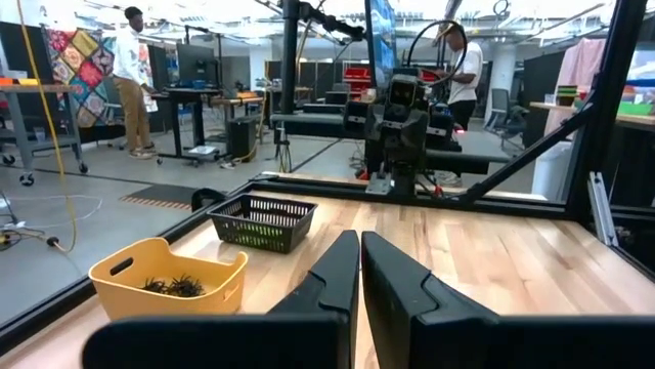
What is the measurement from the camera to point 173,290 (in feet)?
1.32

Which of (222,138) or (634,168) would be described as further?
(222,138)

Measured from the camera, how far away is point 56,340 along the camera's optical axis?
333 mm

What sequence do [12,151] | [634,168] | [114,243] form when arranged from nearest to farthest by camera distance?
1. [114,243]
2. [634,168]
3. [12,151]

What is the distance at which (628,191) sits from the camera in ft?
8.36

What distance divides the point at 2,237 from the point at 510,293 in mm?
3079

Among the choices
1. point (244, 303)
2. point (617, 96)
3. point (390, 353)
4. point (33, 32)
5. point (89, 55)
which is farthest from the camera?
point (89, 55)

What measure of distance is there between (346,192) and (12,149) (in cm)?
478.7

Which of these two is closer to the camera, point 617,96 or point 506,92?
point 617,96

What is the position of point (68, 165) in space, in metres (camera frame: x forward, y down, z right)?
(4.010, -0.268, -3.206)

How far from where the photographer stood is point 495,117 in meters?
4.95

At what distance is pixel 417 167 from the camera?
2.412 ft

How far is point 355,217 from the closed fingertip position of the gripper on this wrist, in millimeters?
564

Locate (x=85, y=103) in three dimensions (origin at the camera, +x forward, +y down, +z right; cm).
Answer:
(497.0, -127.7, -370.9)

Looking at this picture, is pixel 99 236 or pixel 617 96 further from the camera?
pixel 99 236

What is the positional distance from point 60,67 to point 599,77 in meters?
6.13

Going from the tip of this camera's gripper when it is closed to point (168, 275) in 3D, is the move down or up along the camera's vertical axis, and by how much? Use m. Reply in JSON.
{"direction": "down", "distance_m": 0.093}

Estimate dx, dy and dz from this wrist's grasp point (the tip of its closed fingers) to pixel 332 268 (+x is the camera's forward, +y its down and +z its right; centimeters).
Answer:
(-3.2, 0.0, -1.0)

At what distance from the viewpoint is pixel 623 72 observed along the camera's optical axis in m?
0.59

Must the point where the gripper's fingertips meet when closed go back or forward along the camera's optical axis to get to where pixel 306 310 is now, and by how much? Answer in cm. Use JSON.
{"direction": "back", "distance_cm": 5.1}

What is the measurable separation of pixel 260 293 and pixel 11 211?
3354 millimetres

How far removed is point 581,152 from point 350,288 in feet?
2.53

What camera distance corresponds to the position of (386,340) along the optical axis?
0.253ft

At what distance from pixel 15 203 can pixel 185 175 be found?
1455 millimetres

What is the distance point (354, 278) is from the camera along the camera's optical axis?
0.07 metres

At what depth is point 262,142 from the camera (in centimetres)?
513.1

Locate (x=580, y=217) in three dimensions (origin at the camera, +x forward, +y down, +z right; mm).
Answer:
(670, 62, 511)
